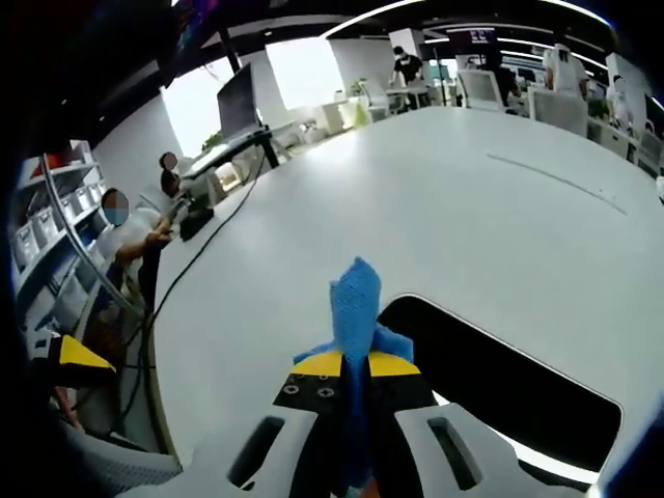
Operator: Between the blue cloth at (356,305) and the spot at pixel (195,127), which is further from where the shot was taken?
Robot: That would be the spot at pixel (195,127).
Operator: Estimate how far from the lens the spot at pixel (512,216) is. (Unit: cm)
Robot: Estimated at 18.6 centimeters.
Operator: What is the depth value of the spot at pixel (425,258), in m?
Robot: It's 0.181 meters away.
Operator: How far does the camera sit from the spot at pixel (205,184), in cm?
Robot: Looks like 163.8 centimeters.
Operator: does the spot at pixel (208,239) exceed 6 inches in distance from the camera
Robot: Yes.
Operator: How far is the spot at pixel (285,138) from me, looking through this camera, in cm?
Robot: That's 401.6 centimeters.
